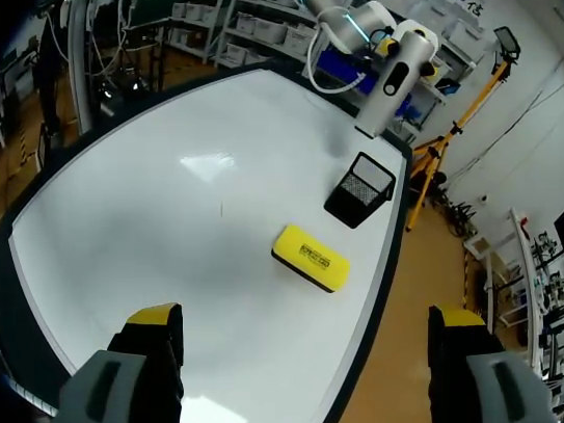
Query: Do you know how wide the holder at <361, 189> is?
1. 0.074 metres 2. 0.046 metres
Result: 1
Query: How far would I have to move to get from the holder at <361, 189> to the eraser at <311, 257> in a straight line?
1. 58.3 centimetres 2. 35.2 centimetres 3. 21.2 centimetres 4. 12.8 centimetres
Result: 4
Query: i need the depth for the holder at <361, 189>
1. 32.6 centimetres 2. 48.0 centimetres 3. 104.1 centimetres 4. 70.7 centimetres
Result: 1
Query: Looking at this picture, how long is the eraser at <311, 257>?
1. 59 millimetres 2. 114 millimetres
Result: 2
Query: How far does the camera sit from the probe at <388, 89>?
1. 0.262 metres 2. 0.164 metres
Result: 1
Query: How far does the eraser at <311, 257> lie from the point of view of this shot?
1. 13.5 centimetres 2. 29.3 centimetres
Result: 2
